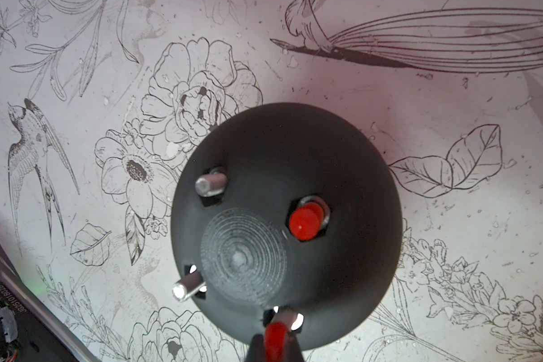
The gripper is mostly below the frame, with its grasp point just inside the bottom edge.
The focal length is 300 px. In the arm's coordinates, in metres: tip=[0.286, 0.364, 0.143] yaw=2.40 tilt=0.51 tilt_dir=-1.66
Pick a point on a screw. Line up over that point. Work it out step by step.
Screw: pixel (286, 317)
Spot straight below the gripper: (287, 327)
Error right in the picture ≈ -0.001 m
Error up in the picture ≈ 0.004 m
Picture right, in the arm's axes = (cos(yaw), sin(yaw)) = (cos(2.40), sin(2.40)) = (-0.737, 0.675)
Picture up, in the arm's axes = (-sin(yaw), cos(yaw)) = (-0.675, -0.737)
Move = error right · picture right + error up · picture up = -0.001 · (-0.737, 0.675) + 0.004 · (-0.675, -0.737) = (-0.002, -0.004) m
New position = tip + move = (0.286, 0.364) + (-0.002, -0.004) = (0.284, 0.360) m
Length of the move = √((-0.002)² + (-0.004)²) = 0.004 m
Lined up already (within 0.02 m)? 0.004 < 0.02, so yes
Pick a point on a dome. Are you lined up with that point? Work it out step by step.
Dome: pixel (339, 149)
Spot straight below the gripper: (287, 327)
Error right in the picture ≈ 0.014 m
Error up in the picture ≈ 0.060 m
Picture right, in the arm's axes = (cos(yaw), sin(yaw)) = (cos(2.40), sin(2.40)) = (-0.737, 0.675)
Picture up, in the arm's axes = (-sin(yaw), cos(yaw)) = (-0.675, -0.737)
Move = error right · picture right + error up · picture up = 0.014 · (-0.737, 0.675) + 0.060 · (-0.675, -0.737) = (-0.051, -0.035) m
New position = tip + move = (0.286, 0.364) + (-0.051, -0.035) = (0.235, 0.329) m
Length of the move = √((-0.051)² + (-0.035)²) = 0.062 m
Lined up (within 0.02 m)? 0.062 ≥ 0.02, so no
